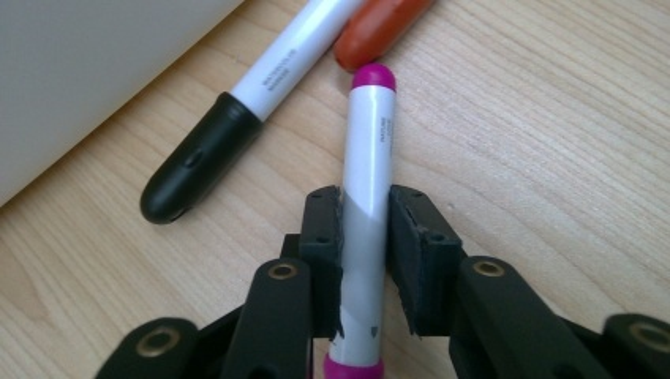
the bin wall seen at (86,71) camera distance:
96mm.
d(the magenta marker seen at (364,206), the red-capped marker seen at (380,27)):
60mm.
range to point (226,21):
128mm.
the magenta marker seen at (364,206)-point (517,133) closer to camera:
The magenta marker seen at (364,206).
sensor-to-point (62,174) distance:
124mm.
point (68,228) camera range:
121mm.
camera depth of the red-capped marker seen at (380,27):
108mm.
